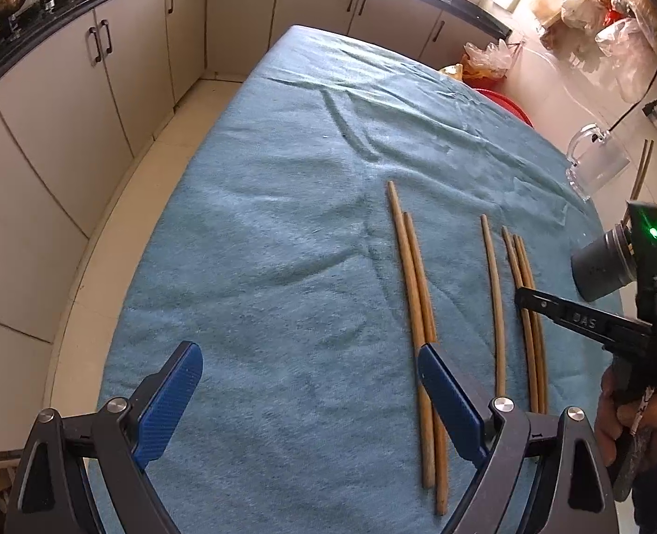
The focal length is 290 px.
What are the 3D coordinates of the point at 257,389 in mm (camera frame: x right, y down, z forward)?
(-40, 70, 150)

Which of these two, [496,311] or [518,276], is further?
[518,276]

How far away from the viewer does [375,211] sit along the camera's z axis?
0.225 m

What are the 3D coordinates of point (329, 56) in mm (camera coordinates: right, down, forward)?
(7, -298, 326)

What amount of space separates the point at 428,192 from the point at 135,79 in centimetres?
109.6

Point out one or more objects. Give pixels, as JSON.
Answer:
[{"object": "dark holder", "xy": [602, 267]}, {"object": "glass mug", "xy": [593, 164]}]

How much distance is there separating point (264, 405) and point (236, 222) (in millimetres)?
120

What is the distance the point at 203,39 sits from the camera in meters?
1.046

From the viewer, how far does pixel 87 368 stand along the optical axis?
0.653m

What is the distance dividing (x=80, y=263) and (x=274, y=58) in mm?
944

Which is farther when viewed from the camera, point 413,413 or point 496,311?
point 496,311

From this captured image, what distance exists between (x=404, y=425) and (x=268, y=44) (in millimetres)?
1585

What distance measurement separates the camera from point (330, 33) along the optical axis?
37.2 centimetres

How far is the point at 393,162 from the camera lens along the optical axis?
0.256 m

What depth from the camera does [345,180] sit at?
0.230m

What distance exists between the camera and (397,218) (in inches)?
8.81

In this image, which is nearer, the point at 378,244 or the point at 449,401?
the point at 449,401

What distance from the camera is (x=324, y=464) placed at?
0.461ft
